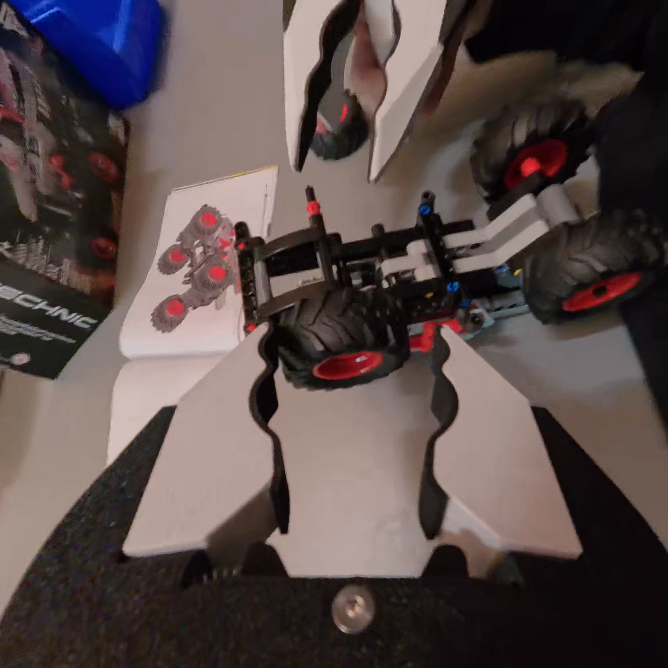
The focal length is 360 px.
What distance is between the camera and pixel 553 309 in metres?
0.168

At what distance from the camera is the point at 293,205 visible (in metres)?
0.335

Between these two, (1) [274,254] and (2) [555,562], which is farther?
(1) [274,254]

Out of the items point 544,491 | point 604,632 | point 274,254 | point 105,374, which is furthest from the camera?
point 105,374

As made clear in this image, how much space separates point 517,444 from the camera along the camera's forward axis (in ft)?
0.253

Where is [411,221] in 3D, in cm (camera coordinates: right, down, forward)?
(6.2, -8.5, 28.3)

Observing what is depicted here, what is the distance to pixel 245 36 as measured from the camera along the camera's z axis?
45.8 cm

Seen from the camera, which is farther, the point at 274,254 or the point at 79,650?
the point at 274,254

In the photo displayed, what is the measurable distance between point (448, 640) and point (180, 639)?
3.5cm

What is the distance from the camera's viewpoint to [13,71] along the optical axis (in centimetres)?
35.0

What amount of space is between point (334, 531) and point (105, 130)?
1.581 feet

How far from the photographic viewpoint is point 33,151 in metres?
0.344

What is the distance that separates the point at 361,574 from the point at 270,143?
38.3 cm

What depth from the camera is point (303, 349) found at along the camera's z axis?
13.9cm

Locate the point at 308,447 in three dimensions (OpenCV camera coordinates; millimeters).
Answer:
(-18, 82, 248)

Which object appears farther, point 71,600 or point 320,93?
point 320,93

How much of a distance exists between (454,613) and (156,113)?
0.564 m

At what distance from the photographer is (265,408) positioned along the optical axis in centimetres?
9.9

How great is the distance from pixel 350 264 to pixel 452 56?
122 millimetres

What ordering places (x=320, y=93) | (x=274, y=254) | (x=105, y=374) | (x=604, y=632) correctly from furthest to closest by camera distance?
(x=105, y=374) > (x=320, y=93) > (x=274, y=254) > (x=604, y=632)

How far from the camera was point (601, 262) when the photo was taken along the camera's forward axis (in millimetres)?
148

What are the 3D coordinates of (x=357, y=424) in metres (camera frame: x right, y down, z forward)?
(0.017, 0.064, 0.240)

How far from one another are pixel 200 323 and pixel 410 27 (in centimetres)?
23.4
